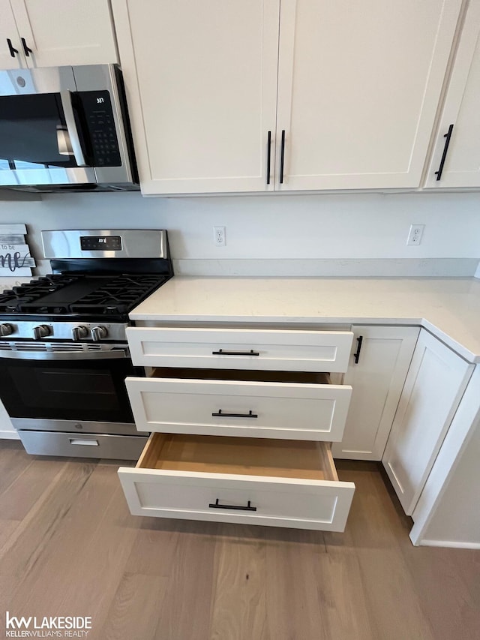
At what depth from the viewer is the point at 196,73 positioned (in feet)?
3.37

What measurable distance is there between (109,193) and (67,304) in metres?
0.71

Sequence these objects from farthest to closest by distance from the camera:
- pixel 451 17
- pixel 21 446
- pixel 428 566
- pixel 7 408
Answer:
1. pixel 21 446
2. pixel 7 408
3. pixel 428 566
4. pixel 451 17

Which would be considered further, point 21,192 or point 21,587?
point 21,192

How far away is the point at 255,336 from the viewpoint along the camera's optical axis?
102cm

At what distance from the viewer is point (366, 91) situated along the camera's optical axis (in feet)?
3.31

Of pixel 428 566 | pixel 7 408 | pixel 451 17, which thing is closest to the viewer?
pixel 451 17

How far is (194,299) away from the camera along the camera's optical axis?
122 centimetres

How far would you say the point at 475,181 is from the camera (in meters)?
1.09

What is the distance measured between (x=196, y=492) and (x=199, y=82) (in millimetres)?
1508

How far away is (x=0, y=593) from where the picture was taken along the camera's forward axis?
104cm

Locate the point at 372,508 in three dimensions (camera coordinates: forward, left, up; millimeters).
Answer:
(1278, -609, -867)

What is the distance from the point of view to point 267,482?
926 millimetres

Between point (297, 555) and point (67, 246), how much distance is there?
185cm

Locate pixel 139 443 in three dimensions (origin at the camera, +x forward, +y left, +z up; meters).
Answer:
(1.39, 0.50, -0.62)

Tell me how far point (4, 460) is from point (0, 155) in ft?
5.16

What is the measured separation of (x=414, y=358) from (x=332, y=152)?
870mm

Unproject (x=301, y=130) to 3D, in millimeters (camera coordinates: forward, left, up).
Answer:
(1069, -235, 728)

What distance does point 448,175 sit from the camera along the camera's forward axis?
1.08 m

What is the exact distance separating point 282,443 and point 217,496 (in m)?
0.42

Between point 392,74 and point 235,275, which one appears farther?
point 235,275

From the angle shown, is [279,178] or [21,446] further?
[21,446]

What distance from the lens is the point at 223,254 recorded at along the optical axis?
1.55m
